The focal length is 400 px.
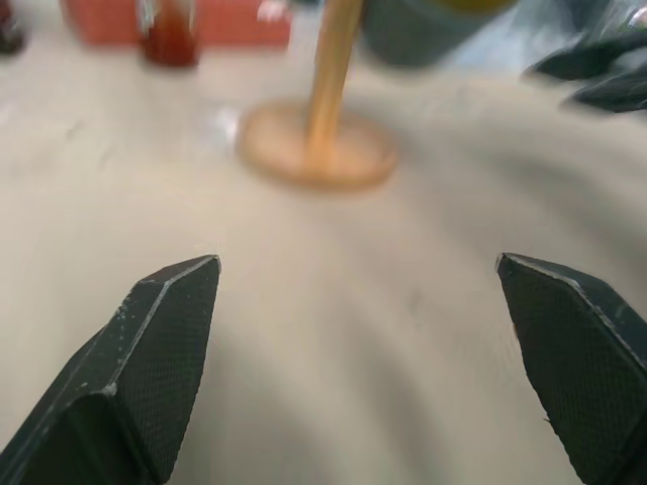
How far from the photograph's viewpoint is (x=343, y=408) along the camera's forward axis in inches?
5.81

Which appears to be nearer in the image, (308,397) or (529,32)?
(308,397)

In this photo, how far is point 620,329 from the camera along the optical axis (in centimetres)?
6.3

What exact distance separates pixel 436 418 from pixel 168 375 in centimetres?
11.4

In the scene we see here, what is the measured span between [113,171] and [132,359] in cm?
20.9

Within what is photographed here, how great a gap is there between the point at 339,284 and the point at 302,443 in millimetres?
81

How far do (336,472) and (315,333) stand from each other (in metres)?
0.057

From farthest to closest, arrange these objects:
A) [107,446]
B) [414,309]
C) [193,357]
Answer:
[414,309] > [193,357] > [107,446]

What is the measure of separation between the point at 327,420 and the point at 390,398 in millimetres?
28

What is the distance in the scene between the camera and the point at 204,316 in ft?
0.289

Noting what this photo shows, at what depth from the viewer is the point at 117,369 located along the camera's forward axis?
5.8 centimetres

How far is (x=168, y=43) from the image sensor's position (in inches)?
14.43

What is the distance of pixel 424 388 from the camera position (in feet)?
0.523

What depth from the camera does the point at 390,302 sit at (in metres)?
0.194

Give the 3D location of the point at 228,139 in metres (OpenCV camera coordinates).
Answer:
(-0.068, -0.075, 0.290)

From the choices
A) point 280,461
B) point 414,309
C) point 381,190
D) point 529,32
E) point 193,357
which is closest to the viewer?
point 193,357

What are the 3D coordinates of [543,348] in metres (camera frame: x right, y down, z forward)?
(0.045, 0.021, 0.080)

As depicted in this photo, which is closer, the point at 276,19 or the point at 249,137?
the point at 249,137

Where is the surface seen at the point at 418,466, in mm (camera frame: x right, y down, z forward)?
(32, 76, 135)

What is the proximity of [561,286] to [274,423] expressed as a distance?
102 mm

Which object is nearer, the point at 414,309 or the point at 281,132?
the point at 414,309

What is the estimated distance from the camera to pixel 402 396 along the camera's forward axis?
15.5 cm

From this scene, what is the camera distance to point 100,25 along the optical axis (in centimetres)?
37.4
